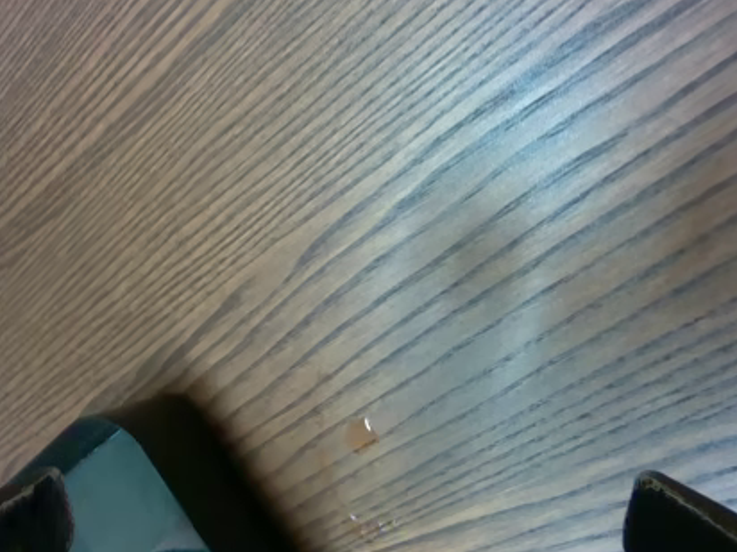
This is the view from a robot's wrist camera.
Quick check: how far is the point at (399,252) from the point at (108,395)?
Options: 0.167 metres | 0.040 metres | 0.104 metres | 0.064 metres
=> 0.167 metres
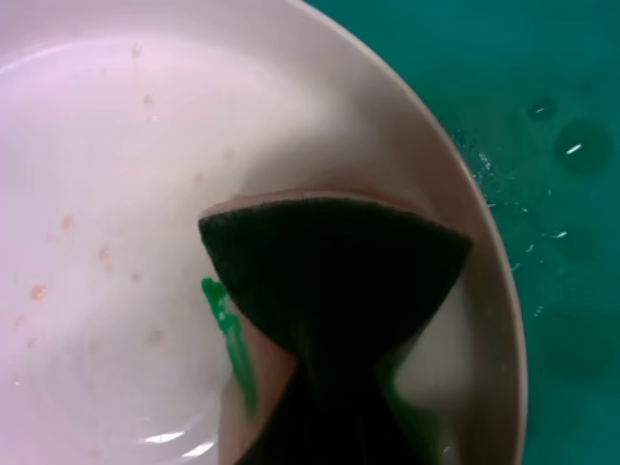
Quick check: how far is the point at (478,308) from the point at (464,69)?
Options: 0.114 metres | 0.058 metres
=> 0.058 metres
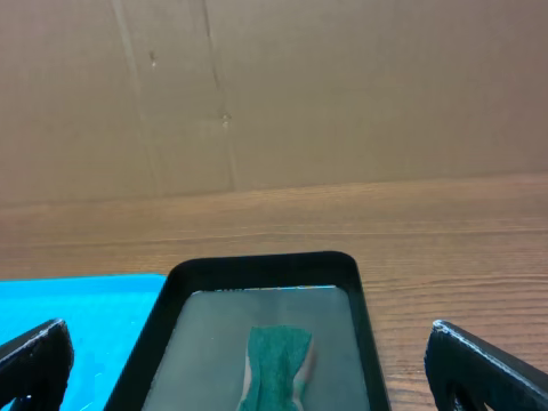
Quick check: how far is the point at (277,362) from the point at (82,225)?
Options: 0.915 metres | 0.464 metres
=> 0.464 metres
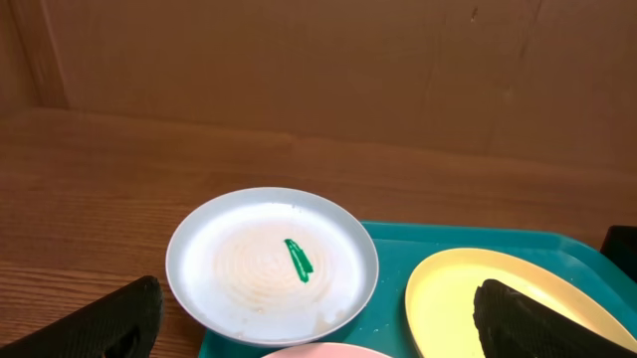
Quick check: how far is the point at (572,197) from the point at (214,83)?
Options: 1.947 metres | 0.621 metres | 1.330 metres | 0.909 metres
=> 0.621 metres
